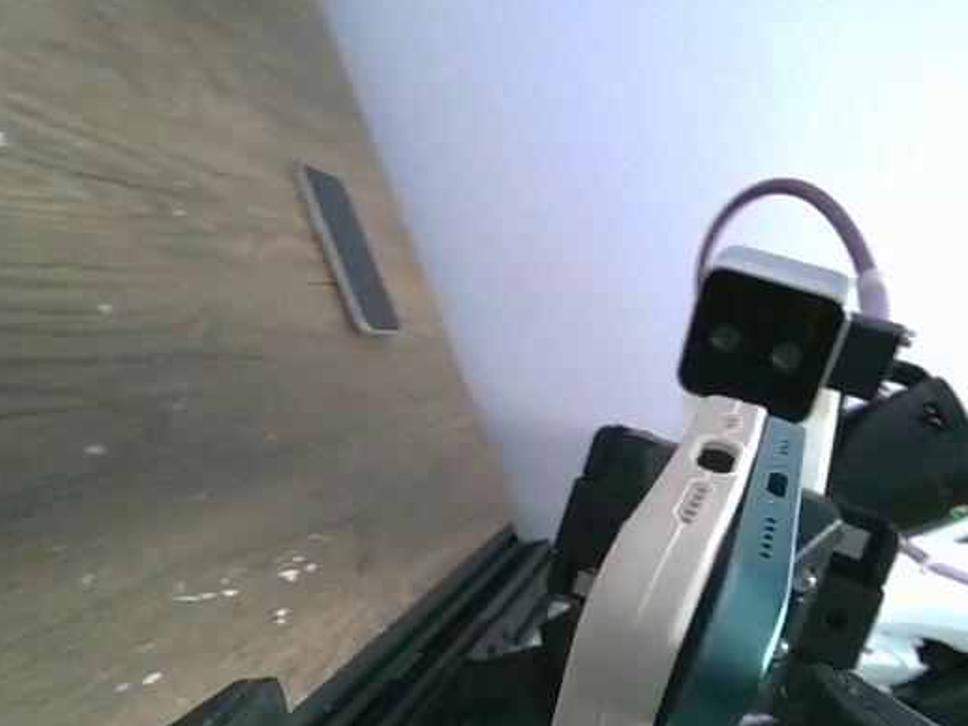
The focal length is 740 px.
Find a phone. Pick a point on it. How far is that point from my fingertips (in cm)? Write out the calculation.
Where the fingertips would meet: at (544, 717), depth ≈ 9.5 cm
Phone: at (342, 241), depth ≈ 61.1 cm
Ahead = object depth − fingertip depth = 61.1 − 9.5 = 51.6 cm
Right of the fingertips ≈ -16.5 cm
Down from the fingertips ≈ -20.8 cm
Total distance = √(ahead² + right² + down²) = √(51.6² + (-16.5)² + (-20.8)²) = 58.0 cm
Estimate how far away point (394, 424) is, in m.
0.601
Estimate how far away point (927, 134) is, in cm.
68.3
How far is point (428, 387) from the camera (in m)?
0.690
